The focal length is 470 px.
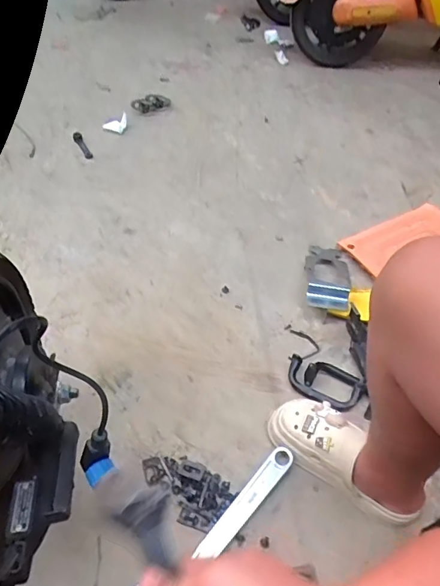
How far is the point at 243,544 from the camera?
2.371ft

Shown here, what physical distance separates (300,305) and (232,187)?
0.442 meters

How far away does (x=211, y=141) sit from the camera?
4.641ft

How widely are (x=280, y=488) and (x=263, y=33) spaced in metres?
1.838

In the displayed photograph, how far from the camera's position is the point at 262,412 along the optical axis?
0.868 metres

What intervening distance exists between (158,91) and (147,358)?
106.7 centimetres

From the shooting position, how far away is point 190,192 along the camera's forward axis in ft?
4.093

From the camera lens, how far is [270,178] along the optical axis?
133.8 cm

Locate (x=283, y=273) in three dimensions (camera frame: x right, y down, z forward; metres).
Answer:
(0.151, -0.046, 1.112)

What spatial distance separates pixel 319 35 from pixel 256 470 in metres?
1.607

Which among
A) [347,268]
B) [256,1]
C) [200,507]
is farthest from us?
[256,1]

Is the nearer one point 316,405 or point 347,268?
point 316,405

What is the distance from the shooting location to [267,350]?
37.93 inches

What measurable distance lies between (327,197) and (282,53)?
2.649 ft

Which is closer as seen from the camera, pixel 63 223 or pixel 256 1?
pixel 63 223

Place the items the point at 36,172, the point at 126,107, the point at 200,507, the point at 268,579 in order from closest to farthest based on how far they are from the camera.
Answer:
the point at 268,579, the point at 200,507, the point at 36,172, the point at 126,107

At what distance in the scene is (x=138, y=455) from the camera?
813 millimetres

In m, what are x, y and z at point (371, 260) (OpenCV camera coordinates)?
(0.364, -0.077, 1.124)

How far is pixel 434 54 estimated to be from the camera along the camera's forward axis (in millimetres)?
2049

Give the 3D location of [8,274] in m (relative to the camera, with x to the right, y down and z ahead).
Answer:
(-0.291, -0.025, 0.646)

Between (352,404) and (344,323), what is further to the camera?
(344,323)

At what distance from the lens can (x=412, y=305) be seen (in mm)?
397

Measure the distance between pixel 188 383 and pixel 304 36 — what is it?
4.849 feet
